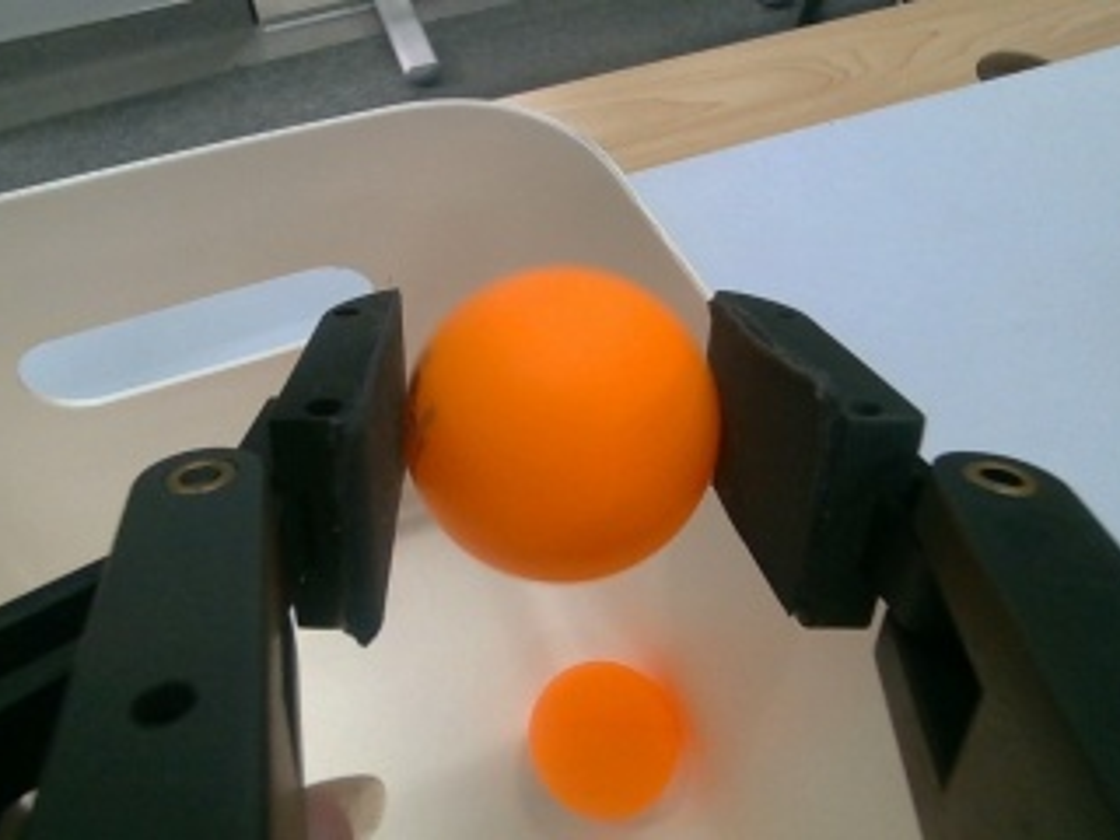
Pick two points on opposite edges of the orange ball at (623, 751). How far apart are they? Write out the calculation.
Physical span: about 4.1 cm
Endpoints: (537, 708), (672, 775)
Span in pixels = sqrt((672 - 537)^2 + (775 - 708)^2) = 151 px
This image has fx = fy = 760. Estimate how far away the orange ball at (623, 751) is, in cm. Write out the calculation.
Depth = focal length * physical span / span in pixels = 760 * 4.1 / 151 = 20.6 cm
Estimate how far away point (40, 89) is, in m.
1.483
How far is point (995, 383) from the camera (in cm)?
29.3
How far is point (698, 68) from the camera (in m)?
0.436
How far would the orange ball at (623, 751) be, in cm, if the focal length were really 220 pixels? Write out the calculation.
Depth = focal length * physical span / span in pixels = 220 * 4.1 / 151 = 6.0 cm
